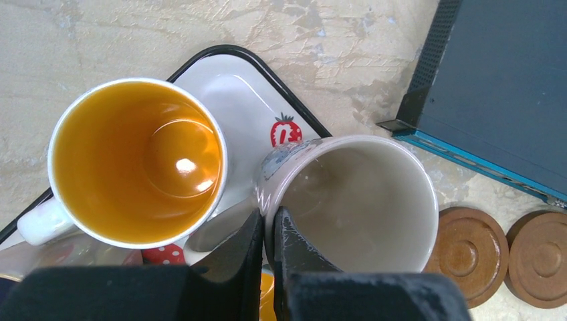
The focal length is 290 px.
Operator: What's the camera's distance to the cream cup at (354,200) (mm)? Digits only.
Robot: 195
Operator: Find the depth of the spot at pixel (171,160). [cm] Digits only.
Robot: 25.3
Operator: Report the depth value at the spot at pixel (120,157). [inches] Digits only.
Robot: 7.8
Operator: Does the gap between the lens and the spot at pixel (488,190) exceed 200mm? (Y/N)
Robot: Y
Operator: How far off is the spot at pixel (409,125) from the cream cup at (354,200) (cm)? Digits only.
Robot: 10.4
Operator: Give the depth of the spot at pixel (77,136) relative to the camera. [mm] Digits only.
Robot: 148
